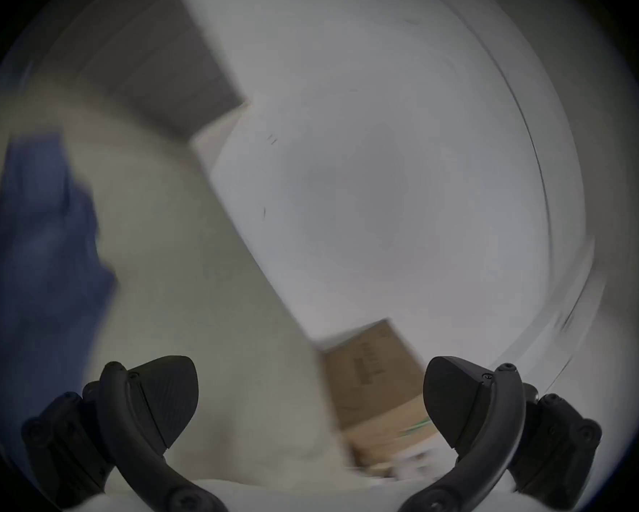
### Which is further off, the spot at pixel (188, 320) or the spot at pixel (284, 340)?
The spot at pixel (284, 340)

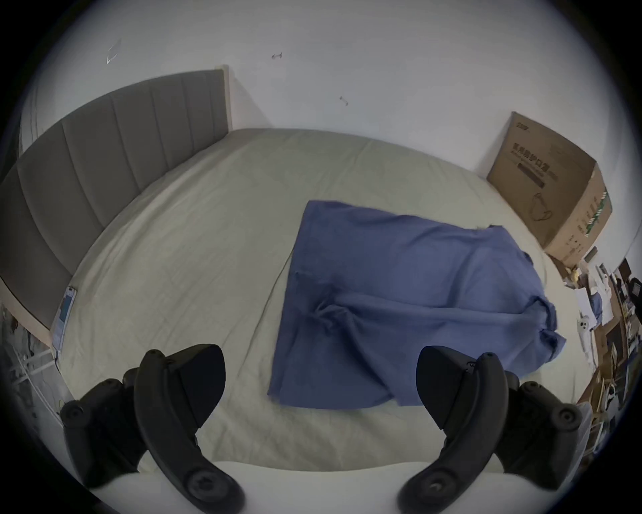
### Which is further off, the spot at pixel (183, 140) or the spot at pixel (261, 379)?
The spot at pixel (183, 140)

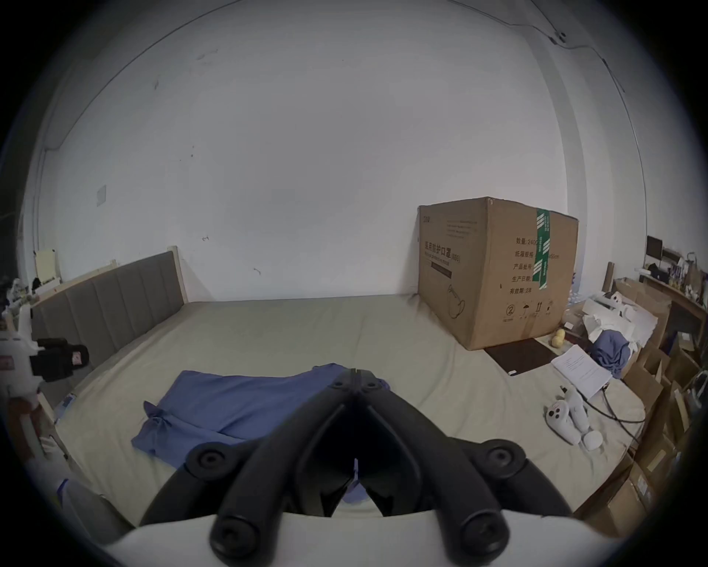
### Which is further off, the spot at pixel (279, 360) or the spot at pixel (442, 267)?
The spot at pixel (442, 267)

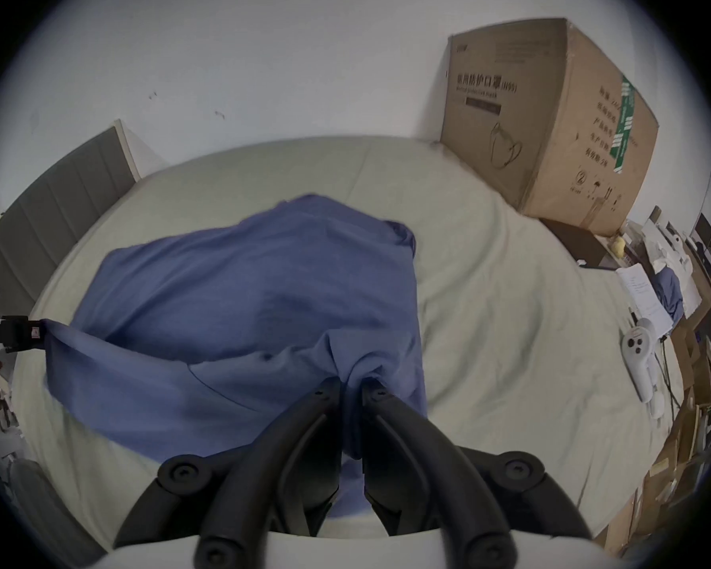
### Which is further off, the spot at pixel (326, 410) or the spot at pixel (430, 407)?
The spot at pixel (430, 407)

